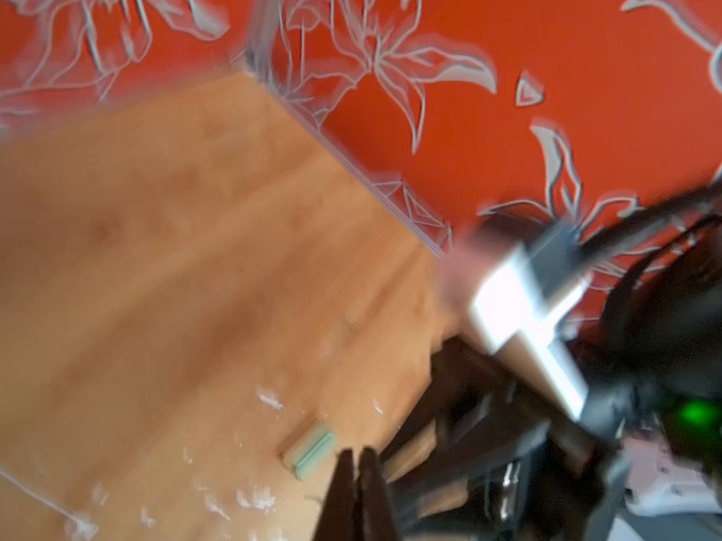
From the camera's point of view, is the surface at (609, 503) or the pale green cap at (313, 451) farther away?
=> pale green cap at (313, 451)
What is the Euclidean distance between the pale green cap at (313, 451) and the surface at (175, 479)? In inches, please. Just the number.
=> 5.3
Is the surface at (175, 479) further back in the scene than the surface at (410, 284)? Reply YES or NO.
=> NO
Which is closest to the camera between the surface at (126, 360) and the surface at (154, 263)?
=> surface at (126, 360)
